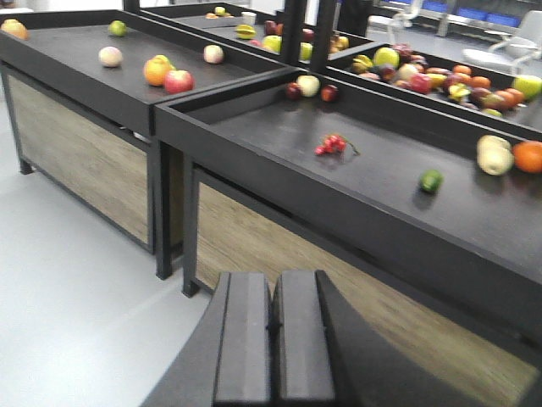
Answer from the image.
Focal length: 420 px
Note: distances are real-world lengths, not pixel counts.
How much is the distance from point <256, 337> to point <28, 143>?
The segment joining point <256, 337> and point <28, 143> has a length of 2149 mm.
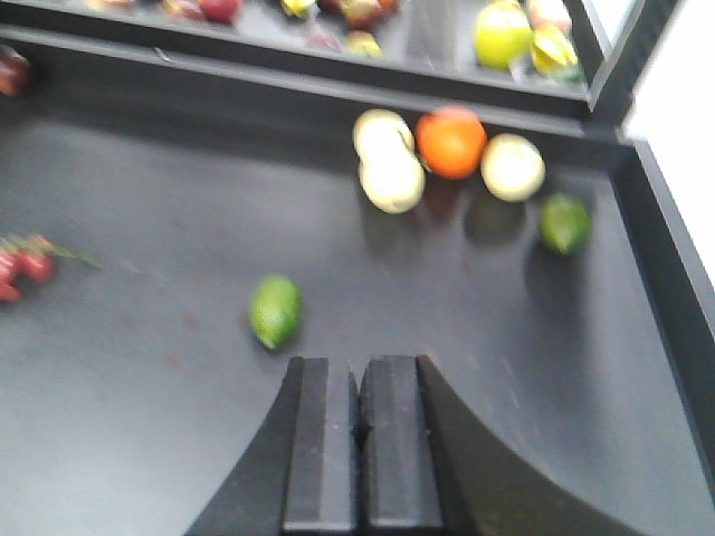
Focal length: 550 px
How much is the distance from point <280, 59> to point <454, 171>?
The segment joining point <280, 59> and point <454, 171> has a length of 368 mm.
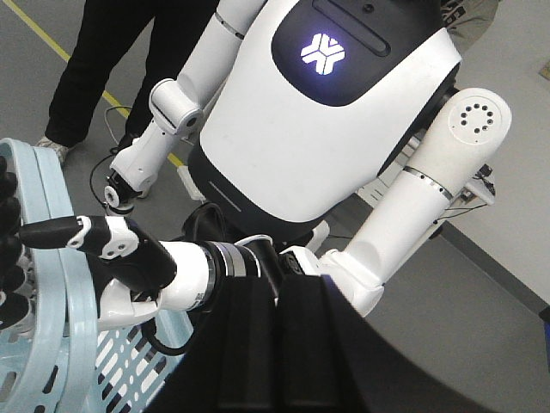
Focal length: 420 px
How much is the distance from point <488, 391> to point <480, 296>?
The segment joining point <488, 391> and point <480, 296> has a length of 900 mm.
